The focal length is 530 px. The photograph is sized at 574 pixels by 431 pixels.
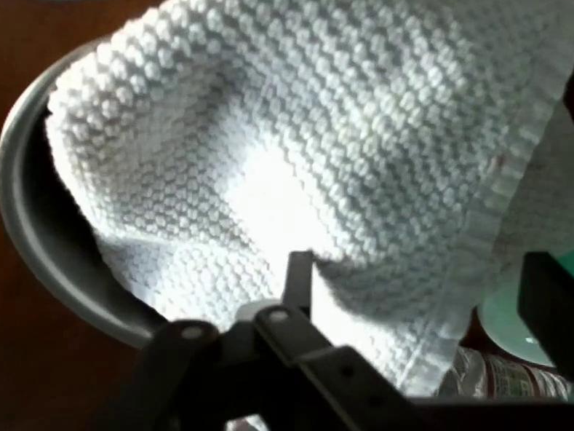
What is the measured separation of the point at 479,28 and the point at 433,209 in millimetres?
48

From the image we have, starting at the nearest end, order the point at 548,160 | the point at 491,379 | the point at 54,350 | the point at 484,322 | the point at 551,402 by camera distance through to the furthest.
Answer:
the point at 551,402, the point at 548,160, the point at 484,322, the point at 491,379, the point at 54,350

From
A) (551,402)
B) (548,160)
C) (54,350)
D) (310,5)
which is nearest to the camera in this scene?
(551,402)

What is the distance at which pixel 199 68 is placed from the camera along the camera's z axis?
0.450 ft

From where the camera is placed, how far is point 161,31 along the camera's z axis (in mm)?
133

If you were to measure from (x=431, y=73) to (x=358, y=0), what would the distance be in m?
0.03

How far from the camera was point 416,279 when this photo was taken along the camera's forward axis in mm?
151

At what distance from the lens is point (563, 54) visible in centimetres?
14.0

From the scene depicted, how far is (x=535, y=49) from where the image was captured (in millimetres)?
138

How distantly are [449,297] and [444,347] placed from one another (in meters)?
0.01

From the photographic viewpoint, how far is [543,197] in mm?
174

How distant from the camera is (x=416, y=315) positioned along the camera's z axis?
0.15 metres

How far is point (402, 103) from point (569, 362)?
0.257 feet

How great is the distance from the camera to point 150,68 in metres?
0.14

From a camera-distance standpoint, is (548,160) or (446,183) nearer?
(446,183)

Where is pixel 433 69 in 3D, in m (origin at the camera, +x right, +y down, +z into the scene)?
(0.036, -0.036, 0.130)

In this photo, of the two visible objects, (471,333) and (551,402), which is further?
(471,333)

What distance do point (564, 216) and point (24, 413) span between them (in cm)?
42.6

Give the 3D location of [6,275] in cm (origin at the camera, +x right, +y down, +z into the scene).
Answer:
(-16.5, 3.5, 32.7)

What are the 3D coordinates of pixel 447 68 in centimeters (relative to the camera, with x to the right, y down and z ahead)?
(4.0, -3.6, 13.0)

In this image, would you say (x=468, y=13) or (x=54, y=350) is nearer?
(x=468, y=13)

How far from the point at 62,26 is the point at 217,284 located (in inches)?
4.98

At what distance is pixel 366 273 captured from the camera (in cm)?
15.2
